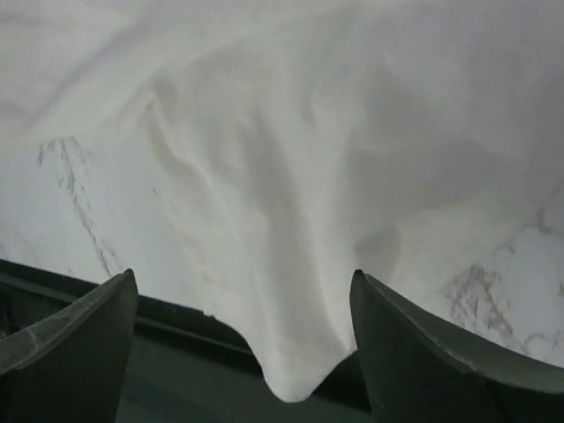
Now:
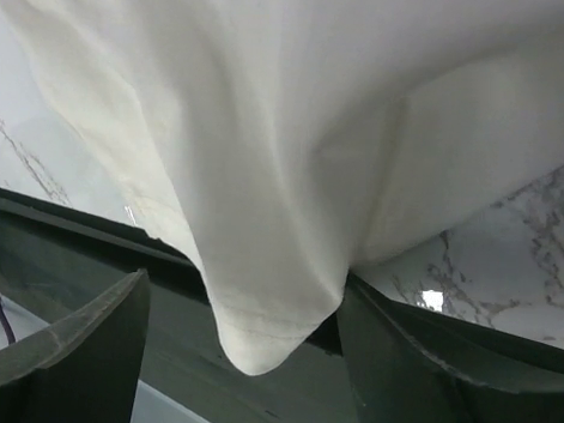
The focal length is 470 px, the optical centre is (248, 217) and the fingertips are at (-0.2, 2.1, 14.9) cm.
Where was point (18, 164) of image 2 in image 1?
[92, 256]
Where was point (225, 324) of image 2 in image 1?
[273, 360]
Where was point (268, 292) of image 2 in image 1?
[305, 339]
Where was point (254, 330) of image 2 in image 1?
[293, 365]
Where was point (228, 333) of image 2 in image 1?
[274, 367]
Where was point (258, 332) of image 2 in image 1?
[295, 367]
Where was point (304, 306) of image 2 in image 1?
[327, 351]
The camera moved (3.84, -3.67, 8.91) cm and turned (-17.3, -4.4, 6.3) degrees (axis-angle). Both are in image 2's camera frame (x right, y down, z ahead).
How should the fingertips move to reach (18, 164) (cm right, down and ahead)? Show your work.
Same point in image 1: (92, 256)
Lens distortion: small
With the camera's turn undone = (92, 256) rotated by (17.3, 4.4, -6.3) degrees = (127, 128)
Disparity in x = 127 − 18 = 109 px
Pixels from centre = 127 − 248 = -121 px
Depth = (focal length × move right − pixels from centre × move ahead) / disparity = (470 × 3.84 − (-121) × 8.91) / 109 = (1804.8 − (-1078.11)) / 109 = 2882.91 / 109 = 26.4 cm
Right of the camera = (x − centre x) × depth / focal length = (18 − 248) × 26.4 / 470 = -12.9 cm
Down from the camera = (y − centre y) × depth / focal length = (164 − 217) × 26.4 / 470 = -3.0 cm
From the fingertips = (right, down, depth) − fingertips = (-12.9, -3.0, 26.4) − (-0.2, 2.1, 14.9) = (-12.7, -5.1, 11.5) cm
Between the fingers? no
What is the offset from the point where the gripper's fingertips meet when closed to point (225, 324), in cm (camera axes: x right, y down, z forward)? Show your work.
Same point in image 1: (273, 360)
Lens distortion: small
With the camera's turn undone = (273, 360) rotated by (17.3, 4.4, -6.3) degrees = (315, 209)
Disparity in y = 209 − 324 = -115 px
Pixels from centre = 209 − 217 = -8 px
Depth = (focal length × move down − pixels from centre × move ahead) / disparity = (470 × (-3.67) − (-8) × 8.91) / (-115) = (-1724.9 − (-71.28)) / (-115) = -1653.62 / (-115) = 14.4 cm
Right of the camera = (x − centre x) × depth / focal length = (225 − 248) × 14.4 / 470 = -0.7 cm
Down from the camera = (y − centre y) × depth / focal length = (324 − 217) × 14.4 / 470 = 3.3 cm
From the fingertips = (right, down, depth) − fingertips = (-0.7, 3.3, 14.4) − (-0.2, 2.1, 14.9) = (-0.5, 1.2, -0.5) cm
Between the fingers? yes
